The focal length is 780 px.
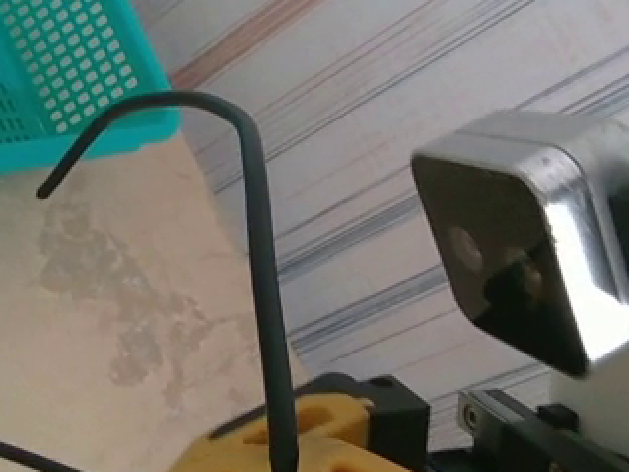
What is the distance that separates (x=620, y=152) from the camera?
129mm

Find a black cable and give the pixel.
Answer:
[265, 319]

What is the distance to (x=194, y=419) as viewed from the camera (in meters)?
0.60

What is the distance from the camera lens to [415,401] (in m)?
0.18

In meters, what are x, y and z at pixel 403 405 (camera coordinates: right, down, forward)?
(0.020, 0.038, 0.180)

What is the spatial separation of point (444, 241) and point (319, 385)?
53mm

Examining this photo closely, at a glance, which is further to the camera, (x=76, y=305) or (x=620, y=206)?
(x=76, y=305)

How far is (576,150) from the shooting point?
0.13 m

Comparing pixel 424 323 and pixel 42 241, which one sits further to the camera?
pixel 424 323

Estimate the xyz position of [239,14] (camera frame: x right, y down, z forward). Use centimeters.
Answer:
(-7.6, -22.3, 77.1)

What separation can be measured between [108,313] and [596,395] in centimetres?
45.6

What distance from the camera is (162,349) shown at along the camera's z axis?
1.971 ft

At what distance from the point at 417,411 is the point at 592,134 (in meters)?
0.08

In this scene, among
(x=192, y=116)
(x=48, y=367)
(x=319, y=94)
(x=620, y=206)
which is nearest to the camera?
(x=620, y=206)

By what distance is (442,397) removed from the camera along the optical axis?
76.6 centimetres

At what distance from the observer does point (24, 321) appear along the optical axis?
0.51 m

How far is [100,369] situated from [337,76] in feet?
1.18

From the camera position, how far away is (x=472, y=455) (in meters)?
0.19
